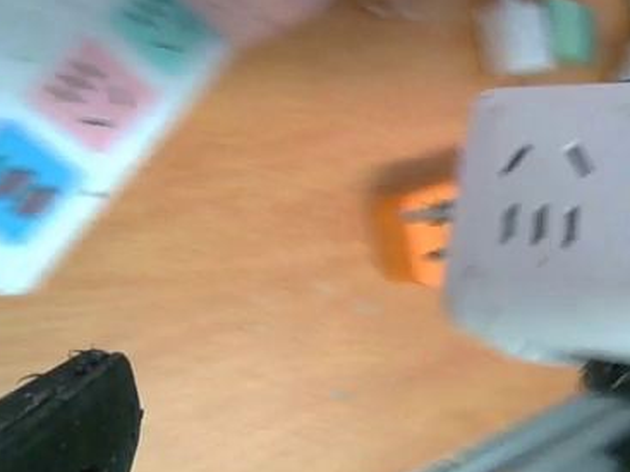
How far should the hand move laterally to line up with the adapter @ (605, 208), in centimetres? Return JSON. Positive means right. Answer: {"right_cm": 3.7}
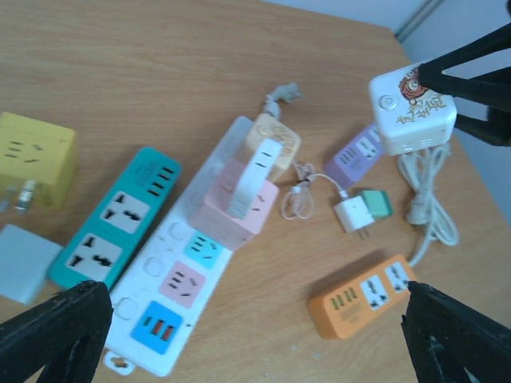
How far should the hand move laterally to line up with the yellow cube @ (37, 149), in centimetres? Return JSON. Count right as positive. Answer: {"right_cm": -18.5}
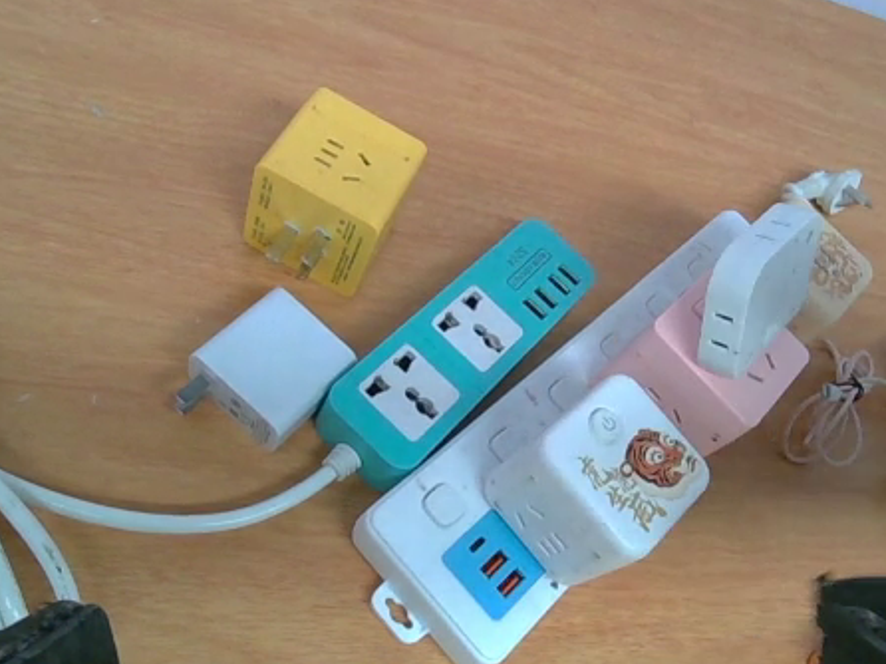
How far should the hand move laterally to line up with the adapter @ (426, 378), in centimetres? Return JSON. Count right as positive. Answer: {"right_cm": -1.6}
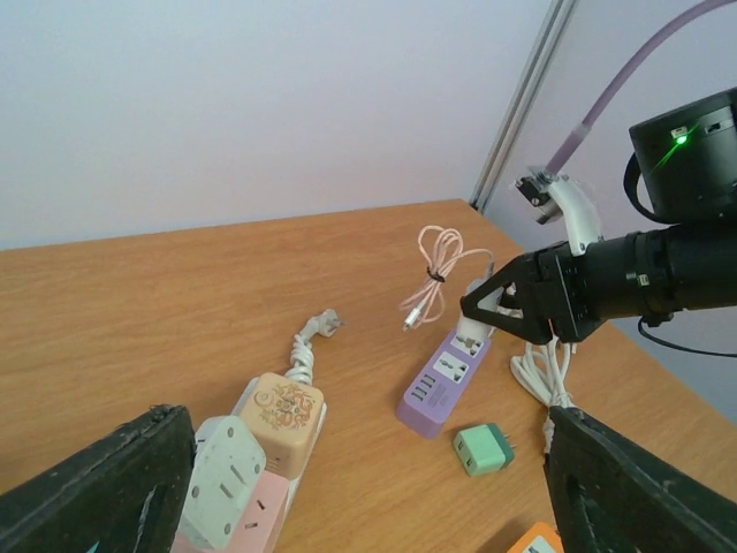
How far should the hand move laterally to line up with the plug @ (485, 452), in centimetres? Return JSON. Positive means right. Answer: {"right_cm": 11.1}
